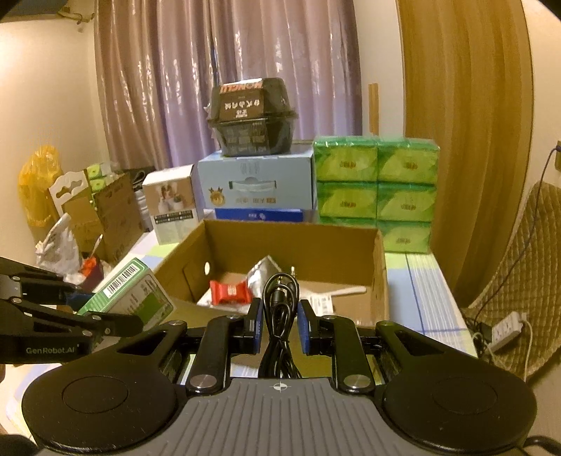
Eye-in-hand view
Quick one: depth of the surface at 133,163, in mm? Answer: 1734 mm
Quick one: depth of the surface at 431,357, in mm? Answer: 61 mm
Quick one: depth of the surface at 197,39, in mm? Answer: 1184 mm
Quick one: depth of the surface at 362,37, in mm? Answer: 964 mm
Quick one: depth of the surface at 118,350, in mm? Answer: 63 mm
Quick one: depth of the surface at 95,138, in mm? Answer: 1599 mm
